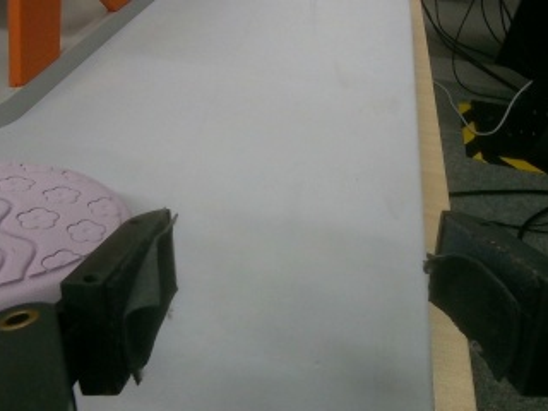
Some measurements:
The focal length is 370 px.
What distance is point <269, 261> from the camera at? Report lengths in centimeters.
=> 15.2 centimeters, roughly.
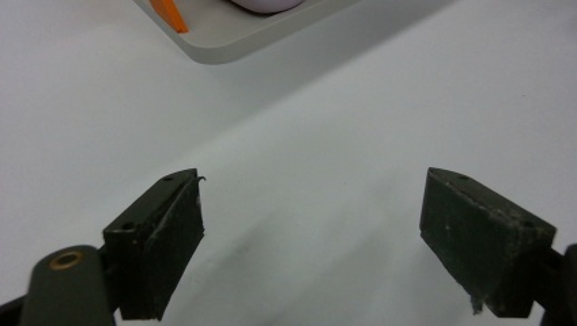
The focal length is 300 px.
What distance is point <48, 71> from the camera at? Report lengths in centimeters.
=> 19.0 centimeters, roughly.
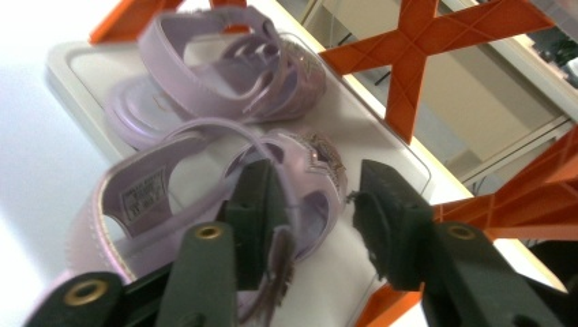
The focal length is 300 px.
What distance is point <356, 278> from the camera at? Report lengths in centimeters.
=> 18.6 centimeters, roughly.
